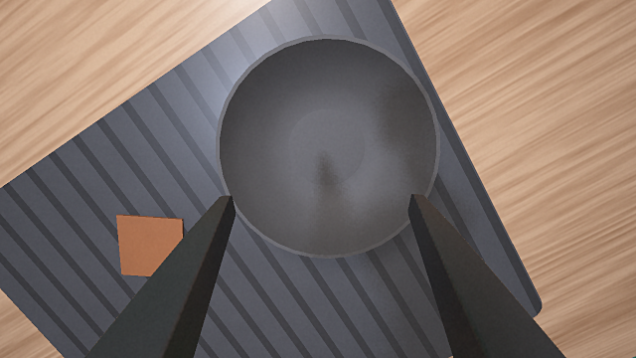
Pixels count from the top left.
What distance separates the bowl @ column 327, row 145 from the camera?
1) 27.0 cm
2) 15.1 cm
1
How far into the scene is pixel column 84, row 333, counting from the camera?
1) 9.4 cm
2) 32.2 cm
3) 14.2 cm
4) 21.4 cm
2
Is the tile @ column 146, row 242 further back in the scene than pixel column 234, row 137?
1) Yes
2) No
1
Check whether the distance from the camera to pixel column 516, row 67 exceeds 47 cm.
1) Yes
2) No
2
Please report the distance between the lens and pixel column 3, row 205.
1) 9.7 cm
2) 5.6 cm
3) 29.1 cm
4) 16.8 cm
3
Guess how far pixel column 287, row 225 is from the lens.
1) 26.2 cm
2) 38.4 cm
1
